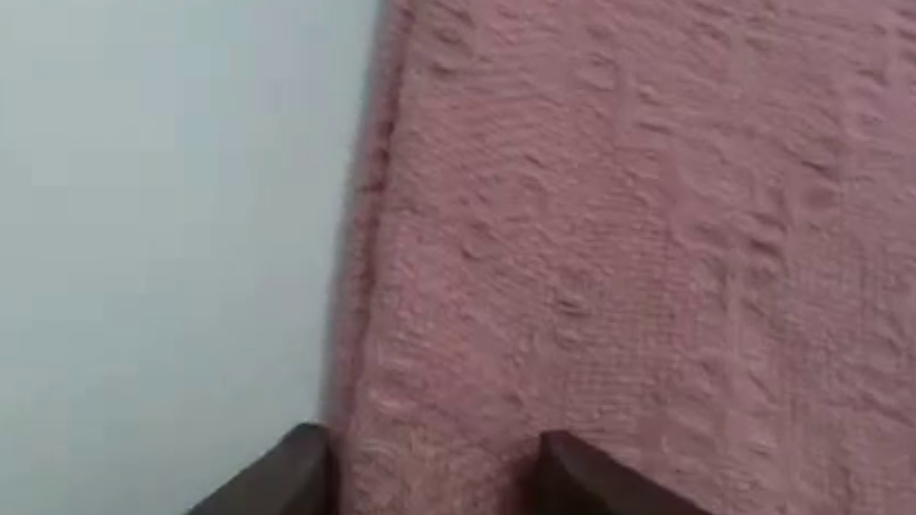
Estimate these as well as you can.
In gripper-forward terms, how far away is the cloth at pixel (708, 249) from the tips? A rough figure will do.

3 cm.

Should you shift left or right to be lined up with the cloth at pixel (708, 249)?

Right.

